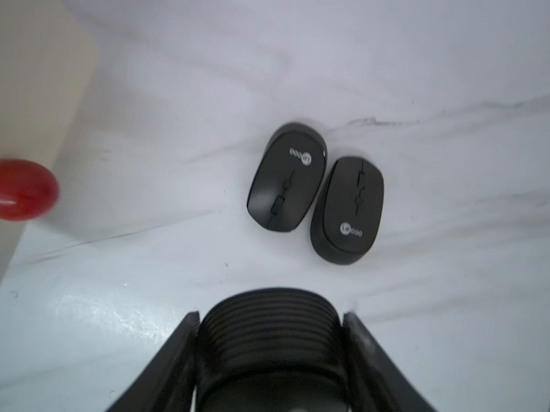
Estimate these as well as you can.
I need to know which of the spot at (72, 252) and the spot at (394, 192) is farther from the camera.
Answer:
the spot at (394, 192)
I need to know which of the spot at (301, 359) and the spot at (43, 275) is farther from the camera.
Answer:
the spot at (43, 275)
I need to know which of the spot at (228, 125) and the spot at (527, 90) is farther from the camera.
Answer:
the spot at (527, 90)
